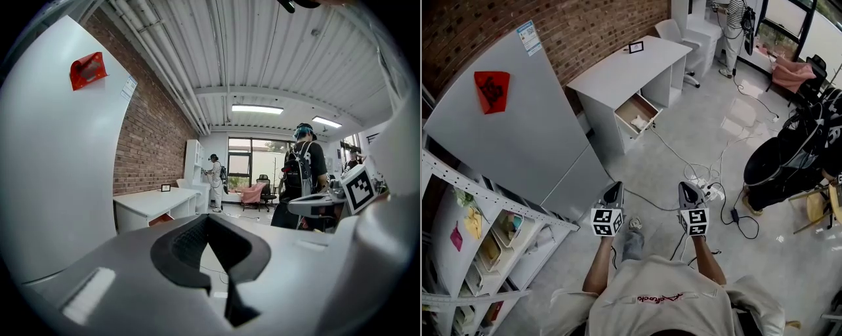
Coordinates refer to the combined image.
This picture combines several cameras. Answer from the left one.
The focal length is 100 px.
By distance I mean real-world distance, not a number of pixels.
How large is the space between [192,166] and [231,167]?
6.224ft

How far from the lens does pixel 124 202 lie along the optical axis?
712 mm

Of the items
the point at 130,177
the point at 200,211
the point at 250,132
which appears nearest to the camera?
the point at 130,177

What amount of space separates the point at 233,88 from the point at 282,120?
2.232 metres

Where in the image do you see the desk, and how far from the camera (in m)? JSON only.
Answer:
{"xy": [154, 202], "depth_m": 0.875}

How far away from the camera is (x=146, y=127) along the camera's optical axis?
1.174 meters

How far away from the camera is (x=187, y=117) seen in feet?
8.139

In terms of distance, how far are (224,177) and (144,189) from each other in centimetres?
202.4

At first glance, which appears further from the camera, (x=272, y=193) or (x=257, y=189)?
(x=272, y=193)

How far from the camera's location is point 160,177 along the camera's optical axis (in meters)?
1.582

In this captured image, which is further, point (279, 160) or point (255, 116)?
point (279, 160)

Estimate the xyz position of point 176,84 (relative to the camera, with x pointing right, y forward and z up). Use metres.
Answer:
(-0.512, 1.328, 1.376)

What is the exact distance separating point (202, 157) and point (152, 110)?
212.3 centimetres

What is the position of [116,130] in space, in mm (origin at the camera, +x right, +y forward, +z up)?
(-400, 336, 167)

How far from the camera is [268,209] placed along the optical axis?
8.529ft

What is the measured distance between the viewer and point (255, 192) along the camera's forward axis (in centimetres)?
269.7

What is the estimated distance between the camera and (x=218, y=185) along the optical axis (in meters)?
2.653

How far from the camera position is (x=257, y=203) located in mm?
3122
